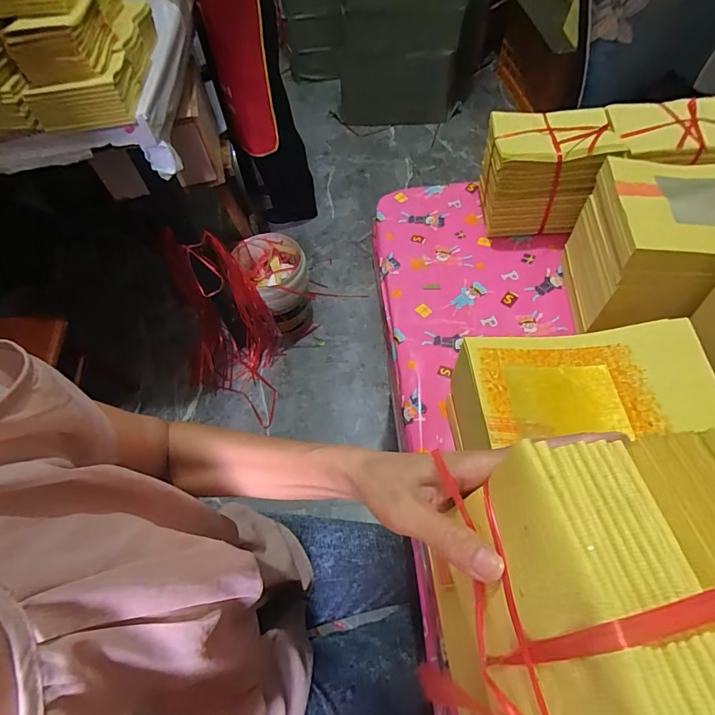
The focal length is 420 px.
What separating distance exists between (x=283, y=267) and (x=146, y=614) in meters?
1.260

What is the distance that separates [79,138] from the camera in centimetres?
82.0

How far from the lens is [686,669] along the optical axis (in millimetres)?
161

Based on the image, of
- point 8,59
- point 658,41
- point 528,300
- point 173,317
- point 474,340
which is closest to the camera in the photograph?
point 474,340

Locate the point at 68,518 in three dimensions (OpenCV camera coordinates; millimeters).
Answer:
(-152, 85, 224)

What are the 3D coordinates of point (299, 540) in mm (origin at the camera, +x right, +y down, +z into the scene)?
(-84, 265, 614)

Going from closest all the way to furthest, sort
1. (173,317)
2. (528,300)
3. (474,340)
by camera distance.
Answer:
(474,340), (528,300), (173,317)

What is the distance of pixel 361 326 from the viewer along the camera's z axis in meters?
1.512

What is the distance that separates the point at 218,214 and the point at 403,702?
1557mm

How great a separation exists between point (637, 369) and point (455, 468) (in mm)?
279

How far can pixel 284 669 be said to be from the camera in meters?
0.448

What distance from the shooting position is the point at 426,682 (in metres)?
0.250

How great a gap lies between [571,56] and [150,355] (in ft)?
6.683

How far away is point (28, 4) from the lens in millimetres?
731

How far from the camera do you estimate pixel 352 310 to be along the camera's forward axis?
1553 mm

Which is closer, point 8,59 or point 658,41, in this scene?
point 8,59

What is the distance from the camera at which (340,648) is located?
57.7 centimetres

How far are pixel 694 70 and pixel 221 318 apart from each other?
1.474 metres

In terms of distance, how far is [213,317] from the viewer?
4.502 feet

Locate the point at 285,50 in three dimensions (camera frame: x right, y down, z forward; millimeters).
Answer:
(-383, -1633, 2263)

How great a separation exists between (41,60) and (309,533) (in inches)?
35.23

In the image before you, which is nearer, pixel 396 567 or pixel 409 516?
pixel 409 516

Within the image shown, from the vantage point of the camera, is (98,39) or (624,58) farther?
(624,58)
